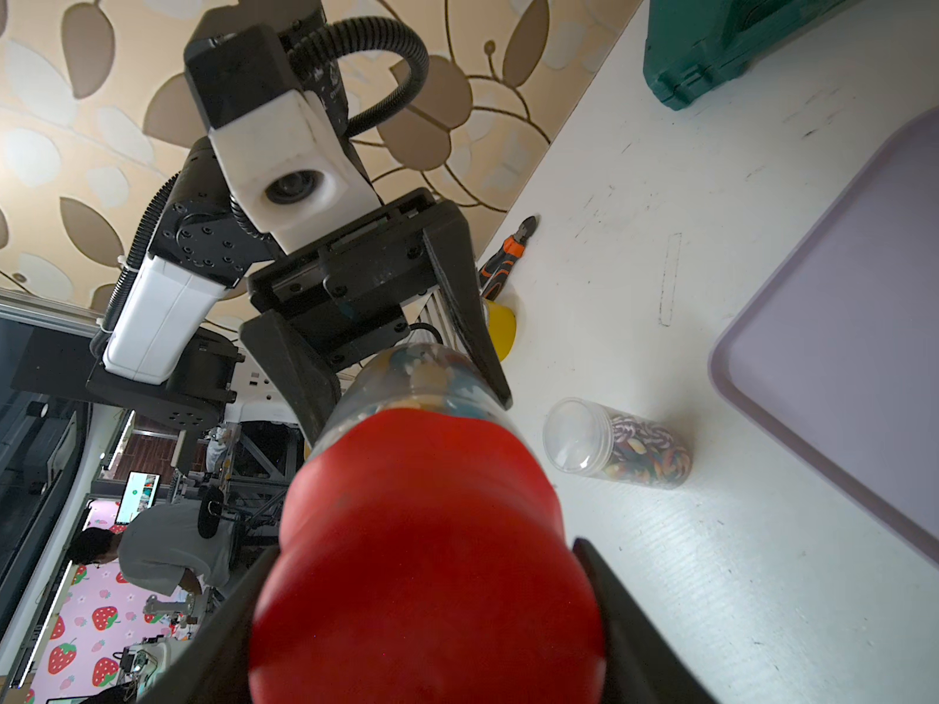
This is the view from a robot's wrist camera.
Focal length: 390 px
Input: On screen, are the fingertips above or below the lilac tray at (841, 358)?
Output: Below.
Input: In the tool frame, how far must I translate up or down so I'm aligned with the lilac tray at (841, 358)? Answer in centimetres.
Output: Down 3.7 centimetres.
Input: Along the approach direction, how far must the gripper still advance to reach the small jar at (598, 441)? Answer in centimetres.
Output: 15.9 centimetres.
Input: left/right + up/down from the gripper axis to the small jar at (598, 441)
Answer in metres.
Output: Right 0.128 metres, down 0.093 metres.
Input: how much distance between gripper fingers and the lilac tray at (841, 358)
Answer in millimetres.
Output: 332 millimetres.
